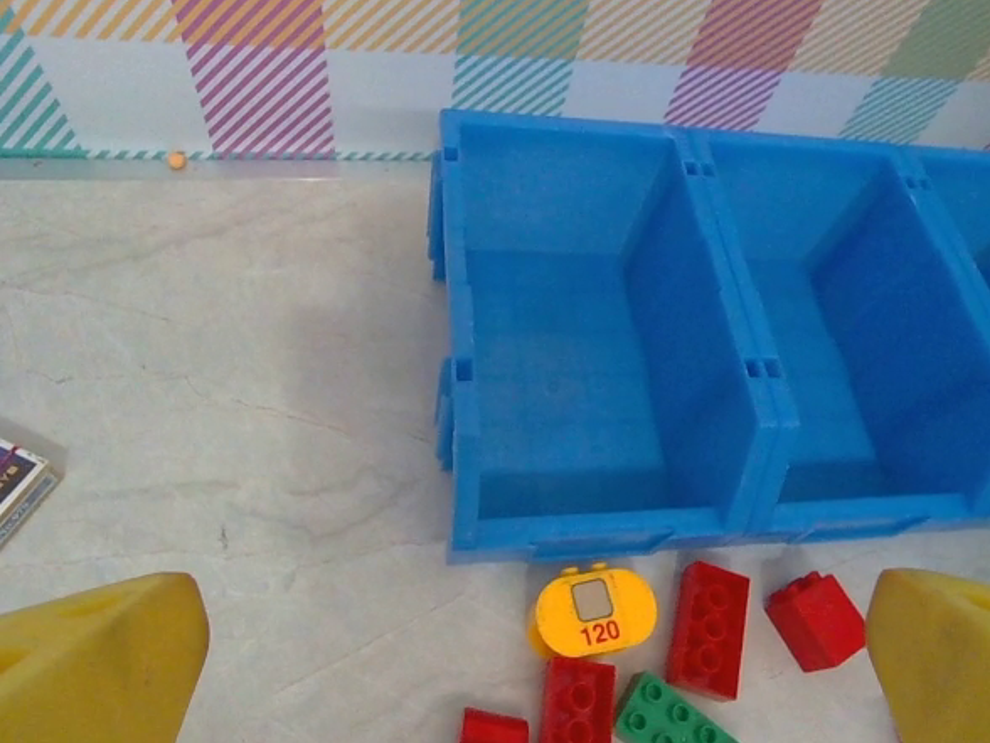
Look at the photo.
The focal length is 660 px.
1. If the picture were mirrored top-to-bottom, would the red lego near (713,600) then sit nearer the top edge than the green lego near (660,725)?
no
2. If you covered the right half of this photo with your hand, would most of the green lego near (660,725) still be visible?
no
